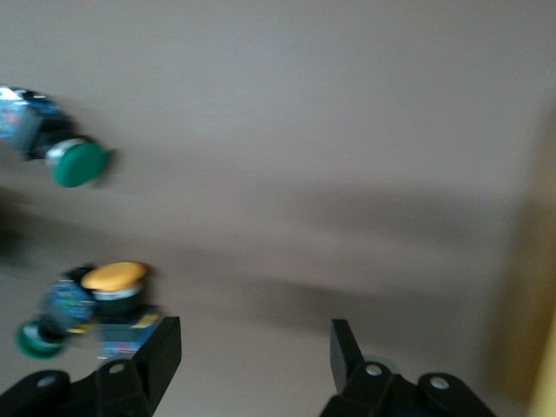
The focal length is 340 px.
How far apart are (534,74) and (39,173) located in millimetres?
361

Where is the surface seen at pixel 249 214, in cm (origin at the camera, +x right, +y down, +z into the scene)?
(-2.2, 0.3, 24.7)

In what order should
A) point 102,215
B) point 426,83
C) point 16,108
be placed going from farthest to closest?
point 102,215 → point 16,108 → point 426,83

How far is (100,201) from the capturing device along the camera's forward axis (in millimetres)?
267

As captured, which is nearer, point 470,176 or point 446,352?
point 470,176

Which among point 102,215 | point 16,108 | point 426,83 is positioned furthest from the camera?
point 102,215

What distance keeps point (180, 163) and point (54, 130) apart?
9.2 centimetres

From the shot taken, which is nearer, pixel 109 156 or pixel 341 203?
pixel 341 203

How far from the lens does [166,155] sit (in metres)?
0.25

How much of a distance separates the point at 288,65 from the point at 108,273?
199 millimetres

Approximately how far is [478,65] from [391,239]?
0.398ft

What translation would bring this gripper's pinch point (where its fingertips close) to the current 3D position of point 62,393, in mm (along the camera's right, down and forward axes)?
(-55, -4, -63)

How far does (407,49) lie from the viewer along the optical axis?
0.688 ft

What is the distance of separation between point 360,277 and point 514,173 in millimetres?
120

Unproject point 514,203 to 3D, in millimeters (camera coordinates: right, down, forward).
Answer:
(151, -4, 215)

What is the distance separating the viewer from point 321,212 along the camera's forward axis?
0.780ft

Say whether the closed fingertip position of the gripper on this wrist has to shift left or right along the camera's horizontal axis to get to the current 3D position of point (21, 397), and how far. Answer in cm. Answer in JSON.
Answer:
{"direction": "left", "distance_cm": 6.4}

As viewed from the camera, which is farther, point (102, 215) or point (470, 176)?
point (102, 215)

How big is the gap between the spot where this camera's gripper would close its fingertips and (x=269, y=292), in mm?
91

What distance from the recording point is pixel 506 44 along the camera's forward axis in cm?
20.0

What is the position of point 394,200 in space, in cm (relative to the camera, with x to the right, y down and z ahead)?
(7.8, -0.7, 22.8)

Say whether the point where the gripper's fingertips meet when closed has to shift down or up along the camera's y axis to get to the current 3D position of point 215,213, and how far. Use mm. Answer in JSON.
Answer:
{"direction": "up", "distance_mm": 57}

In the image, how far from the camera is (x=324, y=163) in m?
0.23

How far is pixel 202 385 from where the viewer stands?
282 mm

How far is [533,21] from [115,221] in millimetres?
314

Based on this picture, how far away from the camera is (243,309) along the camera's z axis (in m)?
0.26

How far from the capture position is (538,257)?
0.713ft
